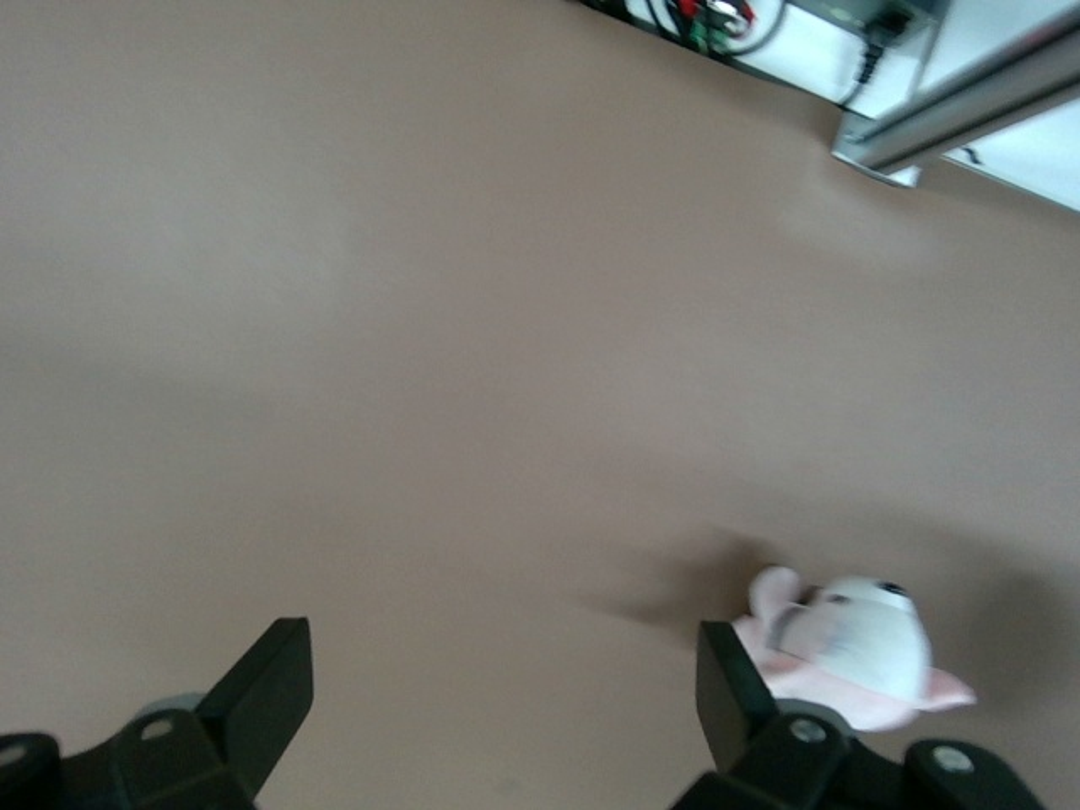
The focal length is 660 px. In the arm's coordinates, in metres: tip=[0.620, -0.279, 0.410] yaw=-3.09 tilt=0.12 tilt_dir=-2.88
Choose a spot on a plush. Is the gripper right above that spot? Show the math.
Plush: pixel (849, 650)
Spot straight below the gripper: (479, 455)
Error right in the image ≈ 0.252 m
Error up in the image ≈ -0.129 m
Image right, in the arm's axes = (cos(yaw), sin(yaw)) = (cos(-3.09), sin(-3.09)) = (-0.999, -0.052)
Image up, in the arm's axes = (-sin(yaw), cos(yaw)) = (0.052, -0.999)
Move = error right * image right + error up * image up = 0.252 * (-0.999, -0.052) + (-0.129) * (0.052, -0.999) = (-0.258, 0.116) m
New position = tip + move = (0.620, -0.279) + (-0.258, 0.116) = (0.362, -0.163) m
Length of the move = sqrt((-0.258)^2 + 0.116^2) = 0.283 m
Lined up (within 0.02 m)? 0.283 >= 0.02, so no
